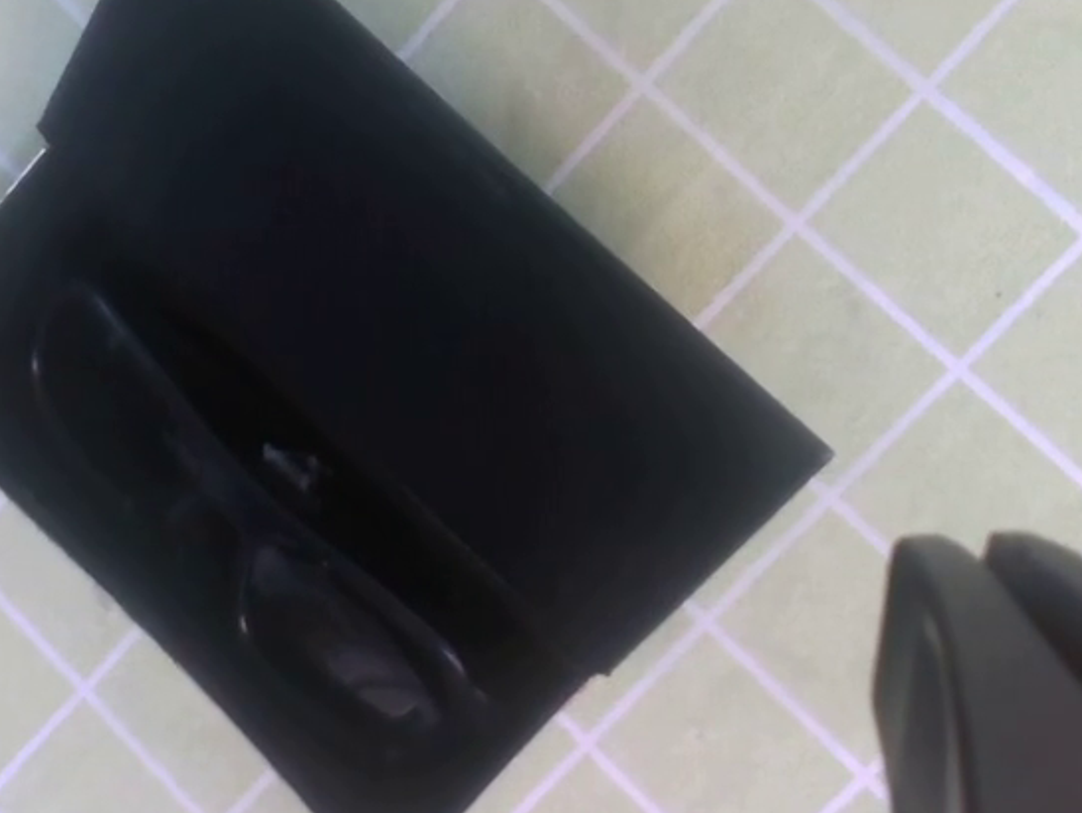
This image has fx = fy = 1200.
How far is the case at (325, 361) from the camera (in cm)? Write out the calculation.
True size ≈ 12.8 cm
Endpoints: (113, 596), (506, 163)
Size in the image = sqrt((506 - 113)^2 + (596 - 163)^2) = 585 px
Depth = focal length * true size / size in the image = 1200 * 12.8 / 585 = 26.3 cm
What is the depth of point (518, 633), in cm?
25.0
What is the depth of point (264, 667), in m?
0.260
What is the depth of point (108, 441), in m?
0.266
